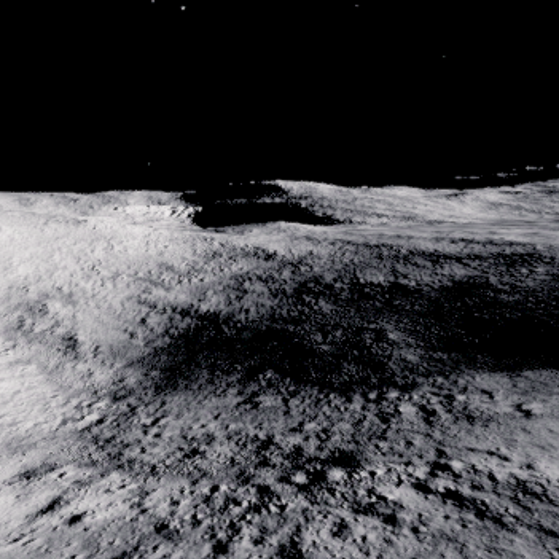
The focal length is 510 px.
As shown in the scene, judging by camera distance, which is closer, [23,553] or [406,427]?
[23,553]

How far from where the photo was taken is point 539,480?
53.1ft

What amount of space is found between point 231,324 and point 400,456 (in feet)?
132

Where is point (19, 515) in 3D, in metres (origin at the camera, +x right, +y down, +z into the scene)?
(-8.86, 8.04, 20.10)

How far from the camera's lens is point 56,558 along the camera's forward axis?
15817 millimetres

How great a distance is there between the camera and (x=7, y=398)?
42.2 meters

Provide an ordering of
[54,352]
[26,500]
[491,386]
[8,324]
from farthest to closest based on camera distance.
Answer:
[8,324], [54,352], [491,386], [26,500]

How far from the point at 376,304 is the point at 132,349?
86.4 ft

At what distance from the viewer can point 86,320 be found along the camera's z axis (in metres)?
62.3

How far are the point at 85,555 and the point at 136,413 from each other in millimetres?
23260

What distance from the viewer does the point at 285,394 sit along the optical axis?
121ft

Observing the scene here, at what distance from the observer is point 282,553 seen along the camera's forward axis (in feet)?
46.4

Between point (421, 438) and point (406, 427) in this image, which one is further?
point (406, 427)

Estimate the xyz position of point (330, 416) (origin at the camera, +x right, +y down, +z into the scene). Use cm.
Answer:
(306, 760, 2984)

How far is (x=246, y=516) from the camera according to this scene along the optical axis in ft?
56.9

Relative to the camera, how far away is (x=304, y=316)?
5840 cm

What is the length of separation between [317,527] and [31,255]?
72.5 metres

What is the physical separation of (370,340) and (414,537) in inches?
1284

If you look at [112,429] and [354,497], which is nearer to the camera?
[354,497]

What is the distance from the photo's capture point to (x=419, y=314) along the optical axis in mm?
50493

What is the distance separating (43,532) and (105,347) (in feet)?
132

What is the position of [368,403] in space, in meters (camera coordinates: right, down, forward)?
(5.48, 7.28, 31.11)

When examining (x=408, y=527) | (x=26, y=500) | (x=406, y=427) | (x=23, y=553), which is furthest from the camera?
(x=406, y=427)
